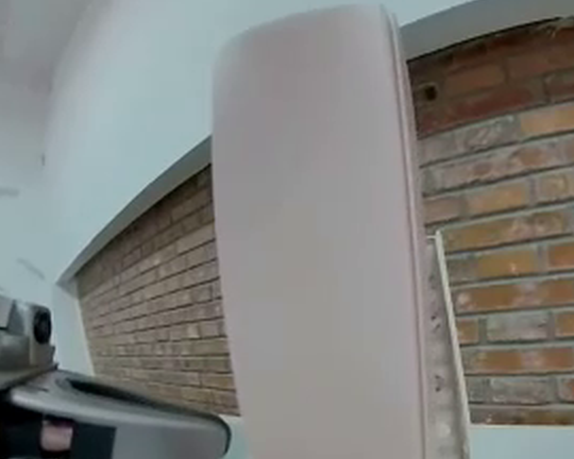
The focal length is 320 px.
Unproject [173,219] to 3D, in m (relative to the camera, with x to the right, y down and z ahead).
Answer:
(-0.397, -0.041, 1.178)

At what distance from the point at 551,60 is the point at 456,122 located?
8.03 inches

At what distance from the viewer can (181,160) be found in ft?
2.947

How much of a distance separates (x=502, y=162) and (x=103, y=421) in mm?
602

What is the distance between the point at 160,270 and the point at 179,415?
1188 millimetres

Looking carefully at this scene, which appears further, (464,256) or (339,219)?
(464,256)

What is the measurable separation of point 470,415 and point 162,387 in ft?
4.105

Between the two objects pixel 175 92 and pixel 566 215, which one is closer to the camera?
pixel 566 215

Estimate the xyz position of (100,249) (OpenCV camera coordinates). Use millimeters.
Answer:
(-993, 65, 1723)

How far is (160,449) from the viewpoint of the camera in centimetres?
12.6

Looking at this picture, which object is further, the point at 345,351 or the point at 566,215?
the point at 566,215

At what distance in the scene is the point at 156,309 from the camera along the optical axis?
1.280 metres

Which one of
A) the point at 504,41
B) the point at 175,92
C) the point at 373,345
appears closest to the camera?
the point at 373,345

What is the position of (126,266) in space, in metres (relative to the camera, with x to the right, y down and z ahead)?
(-0.739, 0.140, 1.491)

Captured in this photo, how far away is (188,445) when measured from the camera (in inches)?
5.30

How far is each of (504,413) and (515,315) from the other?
190mm

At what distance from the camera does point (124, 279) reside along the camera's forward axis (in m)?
1.510

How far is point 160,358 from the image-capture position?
4.174 feet

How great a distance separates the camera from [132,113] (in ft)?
3.707

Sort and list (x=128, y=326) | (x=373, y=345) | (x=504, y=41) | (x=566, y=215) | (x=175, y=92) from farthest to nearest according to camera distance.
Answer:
(x=128, y=326) → (x=175, y=92) → (x=504, y=41) → (x=566, y=215) → (x=373, y=345)

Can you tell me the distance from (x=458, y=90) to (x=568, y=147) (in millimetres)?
225

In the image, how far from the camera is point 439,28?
18.80 inches

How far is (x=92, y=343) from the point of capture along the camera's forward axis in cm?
198.1
